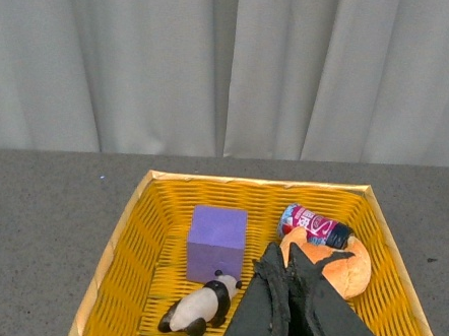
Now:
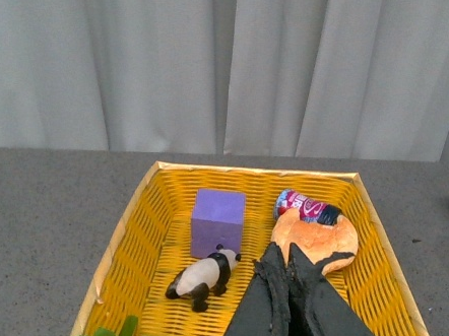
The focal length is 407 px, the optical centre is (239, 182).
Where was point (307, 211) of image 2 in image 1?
[314, 231]
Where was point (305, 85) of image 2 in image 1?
[312, 85]
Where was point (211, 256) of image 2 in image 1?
[209, 285]
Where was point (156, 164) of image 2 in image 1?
[150, 174]
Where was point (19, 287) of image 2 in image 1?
out of view
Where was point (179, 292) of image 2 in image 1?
[173, 328]
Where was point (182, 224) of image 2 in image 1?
[177, 241]
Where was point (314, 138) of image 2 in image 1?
[321, 141]
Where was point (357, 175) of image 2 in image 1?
[369, 187]
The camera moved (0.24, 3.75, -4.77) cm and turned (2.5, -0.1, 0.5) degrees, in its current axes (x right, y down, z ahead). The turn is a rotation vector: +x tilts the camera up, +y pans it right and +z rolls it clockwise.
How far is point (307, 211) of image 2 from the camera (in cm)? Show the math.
Same point in image 1: (314, 231)
Lens distortion: small
With the camera's turn undone = (314, 231) rotated by (-2.5, 0.1, -0.5) degrees = (316, 248)
Disparity in y = 248 - 211 = 37 px
Pixels from centre = 248 - 182 = 66 px
Depth = (focal length * move down - pixels from centre * move ahead) / disparity = (407 * 3.75 - 66 * (-4.77)) / 37 = (1526.25 - (-314.82)) / 37 = 1841.07 / 37 = 49.8 cm
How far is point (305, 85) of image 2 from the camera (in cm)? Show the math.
Same point in image 1: (312, 85)
Lens distortion: small
With the camera's turn undone = (312, 85) rotated by (-2.5, 0.1, -0.5) degrees = (311, 103)
Disparity in y = 103 - 85 = 18 px
Pixels from centre = 103 - 182 = -79 px
Depth = (focal length * move down - pixels from centre * move ahead) / disparity = (407 * 3.75 - (-79) * (-4.77)) / 18 = (1526.25 - 376.83) / 18 = 1149.42 / 18 = 63.9 cm
